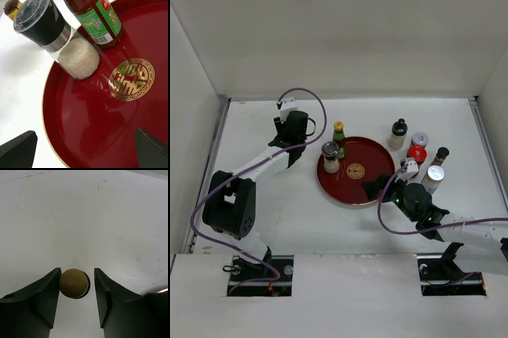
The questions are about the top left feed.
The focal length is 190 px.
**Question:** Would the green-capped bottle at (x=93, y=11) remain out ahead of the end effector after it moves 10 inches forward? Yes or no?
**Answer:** no

